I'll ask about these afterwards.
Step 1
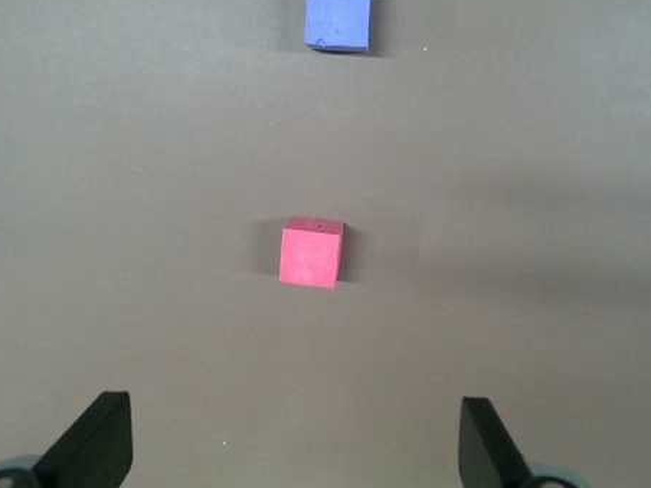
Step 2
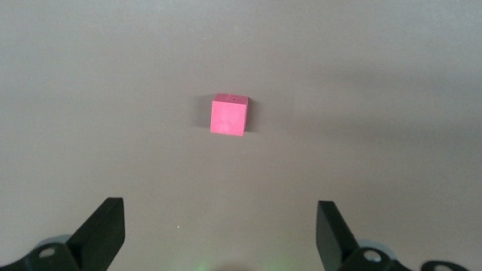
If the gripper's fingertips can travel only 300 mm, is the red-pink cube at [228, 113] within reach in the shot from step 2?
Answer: No
